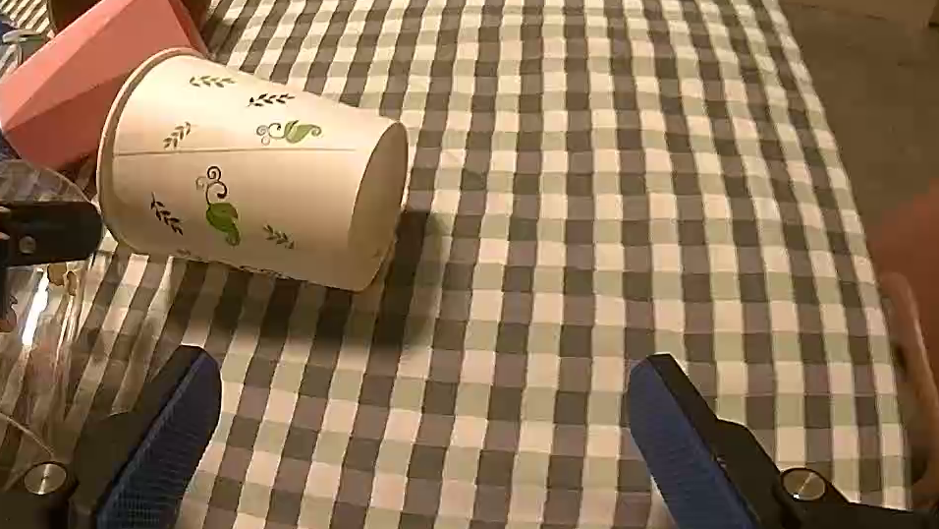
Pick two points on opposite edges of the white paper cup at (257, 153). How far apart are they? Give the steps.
True size: about 5.4 cm
Edges: (222, 262), (280, 85)
Apparent size = sqrt((280 - 222)^2 + (262 - 85)^2) = 186 px
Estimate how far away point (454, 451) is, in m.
0.155
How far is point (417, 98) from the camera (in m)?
0.243
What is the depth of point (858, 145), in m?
0.816
